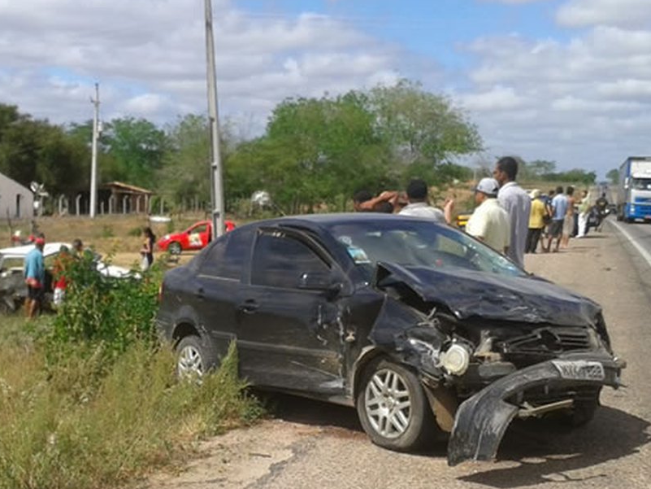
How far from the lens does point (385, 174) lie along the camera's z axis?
61809 millimetres

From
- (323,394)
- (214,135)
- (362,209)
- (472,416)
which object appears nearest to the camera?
(472,416)

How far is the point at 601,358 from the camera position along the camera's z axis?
6.95 m

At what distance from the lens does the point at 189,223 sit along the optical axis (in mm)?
62760

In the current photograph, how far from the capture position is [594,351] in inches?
278

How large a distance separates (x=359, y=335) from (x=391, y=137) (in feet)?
205

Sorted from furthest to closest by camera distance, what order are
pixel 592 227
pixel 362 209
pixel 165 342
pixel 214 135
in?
pixel 592 227 → pixel 214 135 → pixel 362 209 → pixel 165 342

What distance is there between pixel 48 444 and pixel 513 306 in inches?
115

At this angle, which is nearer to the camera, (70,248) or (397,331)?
(397,331)

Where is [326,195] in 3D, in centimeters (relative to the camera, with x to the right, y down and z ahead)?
(4, -257, 5815)

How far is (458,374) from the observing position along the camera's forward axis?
260 inches

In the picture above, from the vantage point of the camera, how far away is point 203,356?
8.66 m

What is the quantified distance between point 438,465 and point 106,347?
4.11 meters

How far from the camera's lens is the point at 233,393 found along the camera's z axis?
805cm

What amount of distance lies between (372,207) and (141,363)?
426cm

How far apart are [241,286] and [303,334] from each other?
89 centimetres

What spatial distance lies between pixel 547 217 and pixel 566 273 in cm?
675

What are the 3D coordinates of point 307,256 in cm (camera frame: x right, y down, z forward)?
(-13, 9, 801)

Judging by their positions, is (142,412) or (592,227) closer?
(142,412)

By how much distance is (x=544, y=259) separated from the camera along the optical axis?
24.5 metres

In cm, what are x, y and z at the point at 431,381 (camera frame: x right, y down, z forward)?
(64, 83, 671)

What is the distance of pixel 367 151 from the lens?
203 feet

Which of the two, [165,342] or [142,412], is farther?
[165,342]
